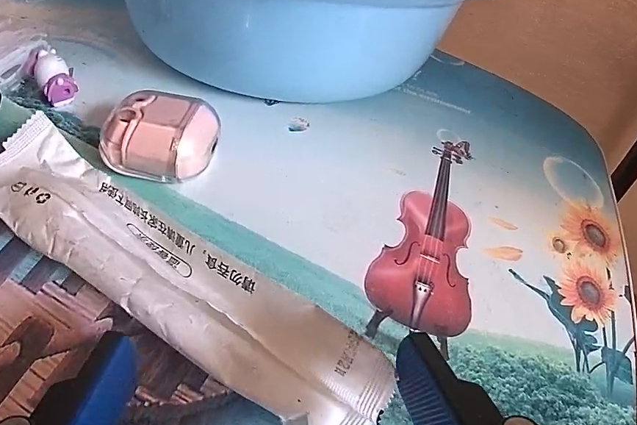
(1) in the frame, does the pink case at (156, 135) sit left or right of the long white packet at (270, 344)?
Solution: Left
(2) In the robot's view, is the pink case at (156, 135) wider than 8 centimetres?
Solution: Nope
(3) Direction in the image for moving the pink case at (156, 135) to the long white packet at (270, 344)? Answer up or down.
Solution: Down
